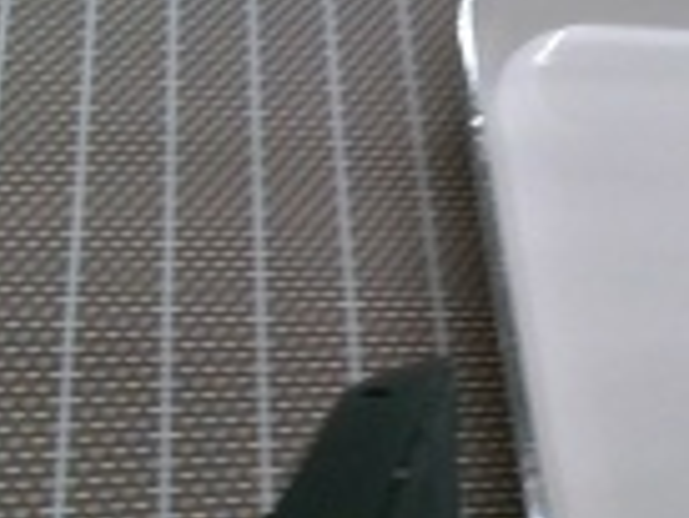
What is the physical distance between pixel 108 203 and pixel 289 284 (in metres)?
0.029

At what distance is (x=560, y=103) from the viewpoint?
0.190m

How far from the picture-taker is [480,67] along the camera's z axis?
0.187m

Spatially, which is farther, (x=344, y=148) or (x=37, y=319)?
(x=344, y=148)

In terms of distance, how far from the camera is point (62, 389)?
0.155 meters

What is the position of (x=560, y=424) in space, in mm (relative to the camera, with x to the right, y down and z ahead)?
(31, 24, 154)

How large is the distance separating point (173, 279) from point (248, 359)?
1.7 cm

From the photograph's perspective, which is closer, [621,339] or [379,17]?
[621,339]

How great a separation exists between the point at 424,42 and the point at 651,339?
0.068m

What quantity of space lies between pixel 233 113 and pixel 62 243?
1.36 inches

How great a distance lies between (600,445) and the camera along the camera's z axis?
6.00 inches

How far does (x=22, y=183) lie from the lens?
0.570 feet

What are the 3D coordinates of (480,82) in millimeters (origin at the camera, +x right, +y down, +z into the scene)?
(22, -27, 174)

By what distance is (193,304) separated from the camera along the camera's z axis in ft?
0.537

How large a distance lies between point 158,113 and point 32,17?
0.027 meters

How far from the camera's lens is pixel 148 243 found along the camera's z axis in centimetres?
16.9

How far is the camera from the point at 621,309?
0.166 m

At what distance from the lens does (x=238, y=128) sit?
0.599 ft

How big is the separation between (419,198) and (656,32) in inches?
2.43

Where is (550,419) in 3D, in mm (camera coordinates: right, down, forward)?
(30, 23, 154)

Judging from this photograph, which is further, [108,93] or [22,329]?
[108,93]
